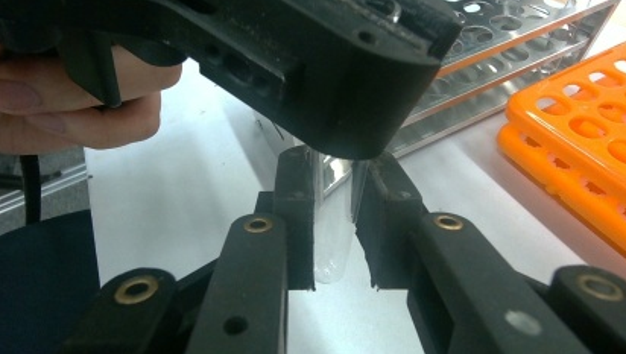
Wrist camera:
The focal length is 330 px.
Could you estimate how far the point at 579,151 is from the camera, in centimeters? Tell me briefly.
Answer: Estimated at 17.7 cm.
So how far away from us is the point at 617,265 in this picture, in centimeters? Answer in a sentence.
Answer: It's 18.4 cm away.
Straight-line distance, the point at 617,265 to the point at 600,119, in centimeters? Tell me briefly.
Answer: Straight line: 8.2 cm.
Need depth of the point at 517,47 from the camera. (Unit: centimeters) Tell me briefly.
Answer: Roughly 23.9 cm from the viewpoint.
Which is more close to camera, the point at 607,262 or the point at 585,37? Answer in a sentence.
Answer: Pretty sure it's the point at 607,262.
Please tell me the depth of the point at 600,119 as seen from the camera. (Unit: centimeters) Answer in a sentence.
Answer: Its depth is about 18.5 cm.
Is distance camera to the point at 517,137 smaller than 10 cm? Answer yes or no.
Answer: No
